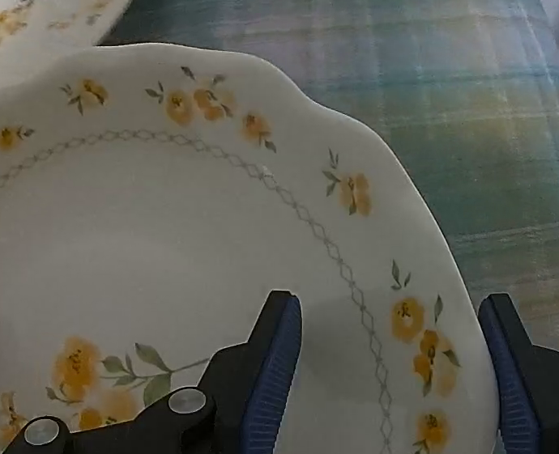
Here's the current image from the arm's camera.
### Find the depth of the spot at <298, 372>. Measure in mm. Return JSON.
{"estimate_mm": 126}

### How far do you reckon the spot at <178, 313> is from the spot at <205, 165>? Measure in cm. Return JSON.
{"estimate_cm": 4.4}

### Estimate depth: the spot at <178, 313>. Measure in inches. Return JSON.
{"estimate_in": 5.6}

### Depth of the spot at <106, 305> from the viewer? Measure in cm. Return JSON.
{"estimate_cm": 14.7}

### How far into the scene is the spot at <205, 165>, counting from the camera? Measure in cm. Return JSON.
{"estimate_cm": 14.8}

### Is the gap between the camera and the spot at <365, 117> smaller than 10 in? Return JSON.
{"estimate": true}

